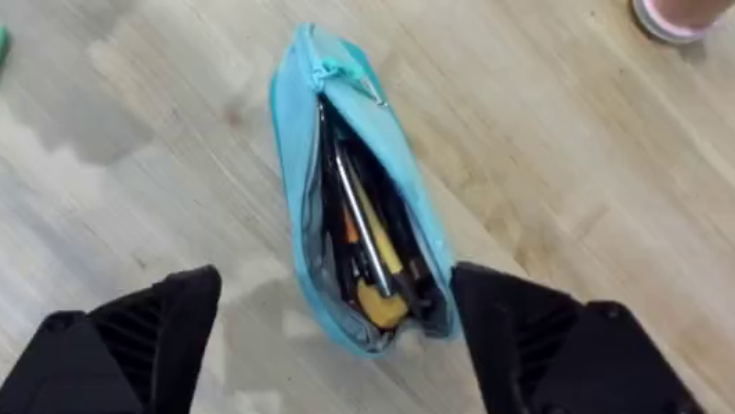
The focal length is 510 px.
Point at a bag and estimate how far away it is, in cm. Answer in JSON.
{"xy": [324, 71], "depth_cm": 29.5}
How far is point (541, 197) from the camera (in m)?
0.410
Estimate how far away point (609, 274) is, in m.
0.412
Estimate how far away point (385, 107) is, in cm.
35.5
